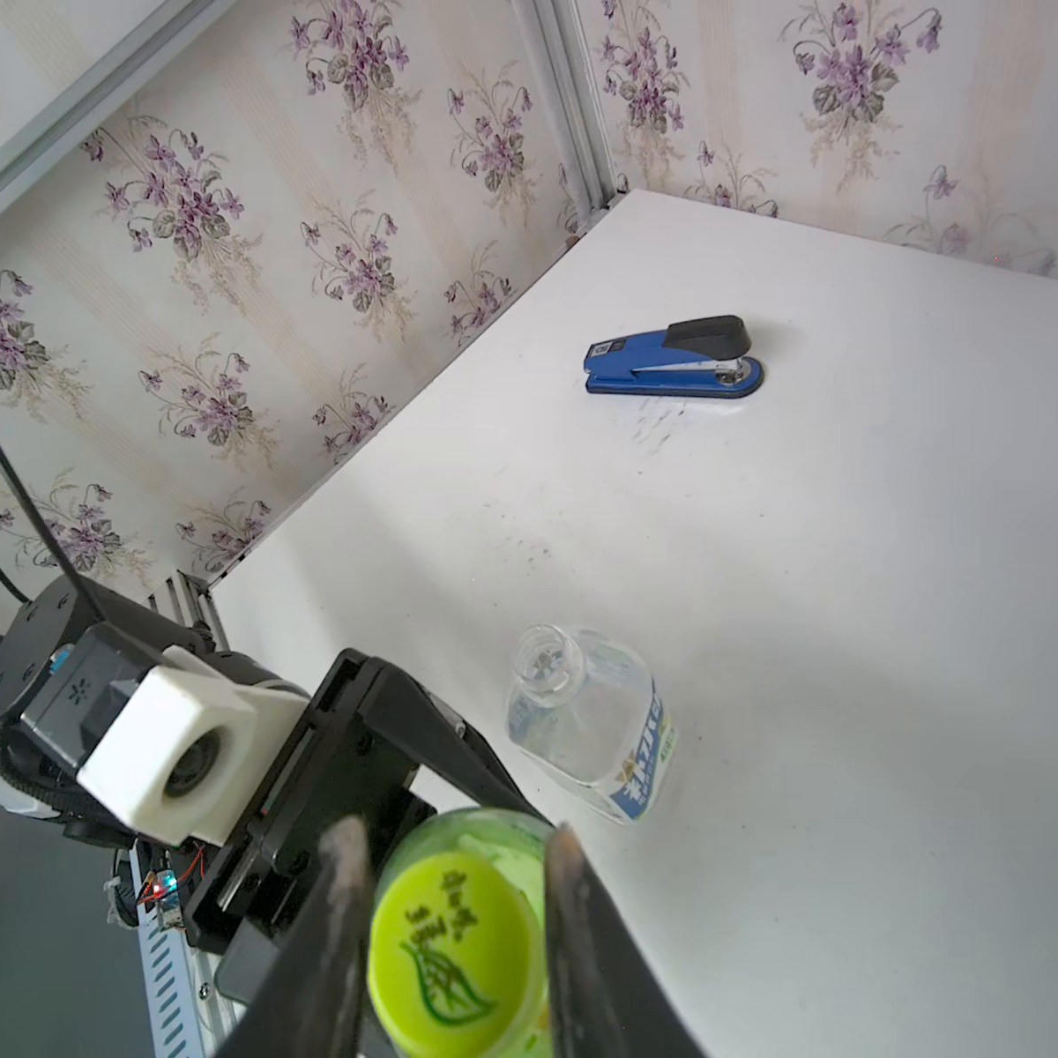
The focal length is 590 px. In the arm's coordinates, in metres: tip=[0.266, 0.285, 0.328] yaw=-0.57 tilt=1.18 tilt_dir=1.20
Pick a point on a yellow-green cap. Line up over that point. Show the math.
Yellow-green cap: pixel (453, 935)
Where the gripper would land: (478, 877)
Error right in the image ≈ -0.003 m
Error up in the image ≈ -0.008 m
Image right, in the arm's axes = (cos(yaw), sin(yaw)) = (cos(-0.57), sin(-0.57)) = (0.842, -0.540)
Image up, in the arm's axes = (-sin(yaw), cos(yaw)) = (0.540, 0.842)
Move = error right * image right + error up * image up = -0.003 * (0.842, -0.540) + (-0.008) * (0.540, 0.842) = (-0.007, -0.005) m
New position = tip + move = (0.266, 0.285) + (-0.007, -0.005) = (0.259, 0.280) m
Length of the move = sqrt((-0.007)^2 + (-0.005)^2) = 0.009 m
Lined up already (within 0.02 m)? 0.009 < 0.02, so yes
